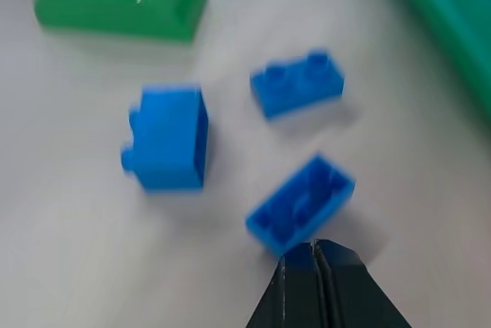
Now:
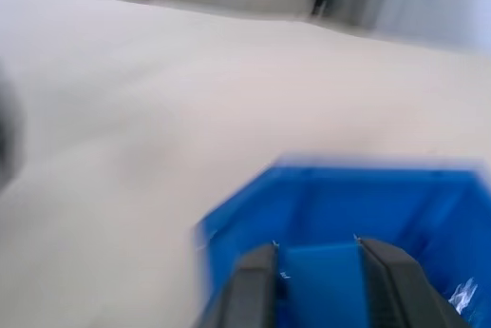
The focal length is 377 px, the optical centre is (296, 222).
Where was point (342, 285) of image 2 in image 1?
moved
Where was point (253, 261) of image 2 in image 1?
on the gripper
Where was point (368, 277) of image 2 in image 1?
on the gripper
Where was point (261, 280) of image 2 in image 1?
on the gripper
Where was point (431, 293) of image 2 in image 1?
on the gripper
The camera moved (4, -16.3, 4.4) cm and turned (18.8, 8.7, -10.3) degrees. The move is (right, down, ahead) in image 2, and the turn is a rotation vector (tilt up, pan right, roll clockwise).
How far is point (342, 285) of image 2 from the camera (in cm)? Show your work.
Match in image 1: it moved, so can't triangulate
Depth by eye ≈ 9.4 cm
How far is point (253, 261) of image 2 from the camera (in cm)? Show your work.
Match in image 1: it moves with the camera, so can't triangulate
Depth by eye ≈ 7.9 cm
